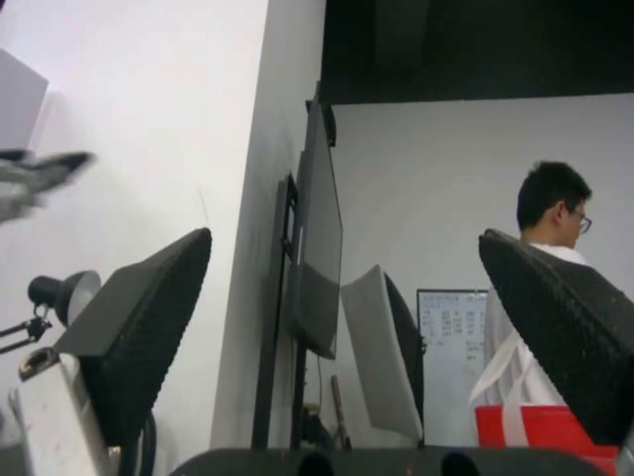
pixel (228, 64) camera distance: 3.7 ft
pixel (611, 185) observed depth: 10.1 ft
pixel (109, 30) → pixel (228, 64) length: 1.8 ft
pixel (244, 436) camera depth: 3.5 ft
